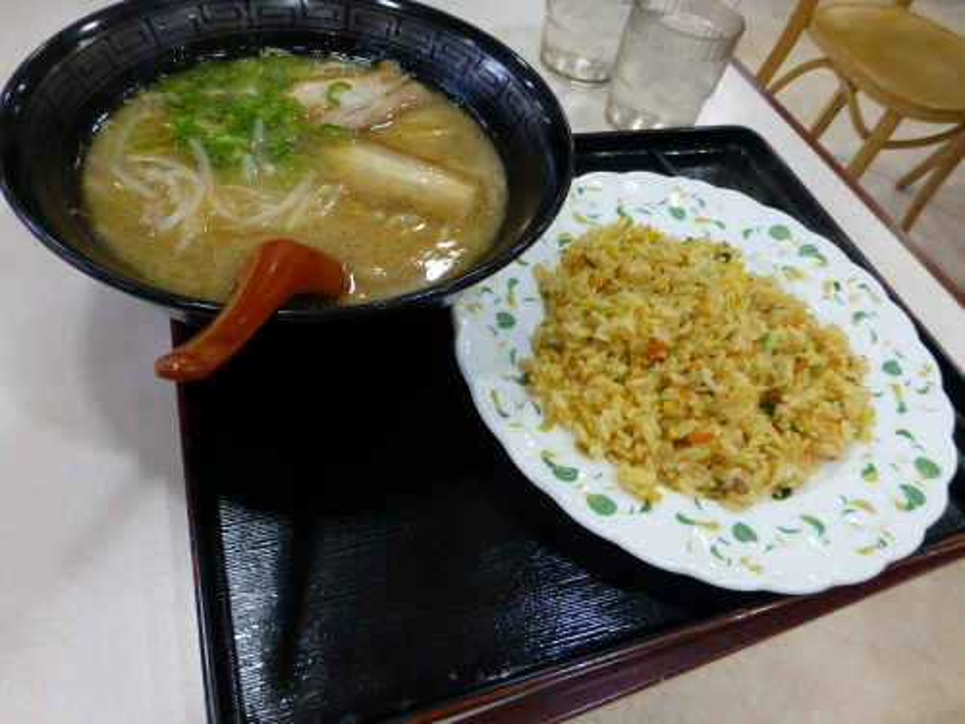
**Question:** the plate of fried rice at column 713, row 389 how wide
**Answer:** 23.4 centimetres

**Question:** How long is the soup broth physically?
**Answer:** 19.4 centimetres

